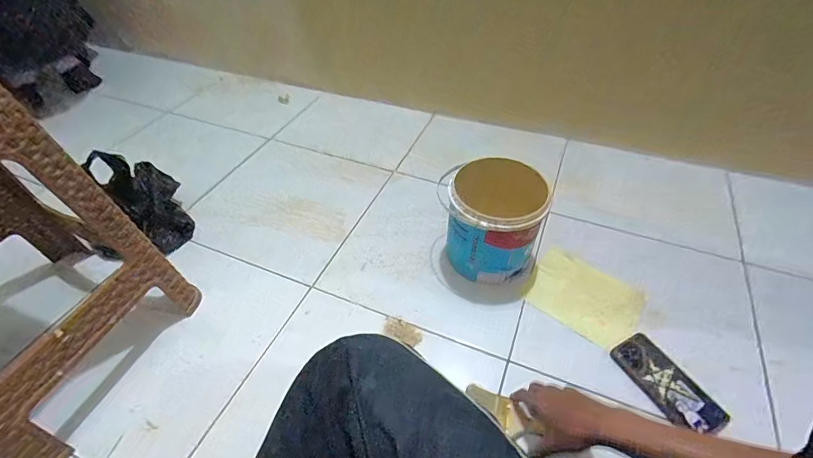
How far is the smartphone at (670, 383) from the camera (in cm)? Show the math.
Edges: (620, 342), (715, 433)
Physical size across the line of sight ≈ 22.0 cm
Size in pixels = √((715 - 620)² + (433 - 342)²) = 132 px
Focal length ≈ 400 px
Depth = focal length · physical size / size in pixels = 400 · 22.0 / 132 = 66.7 cm
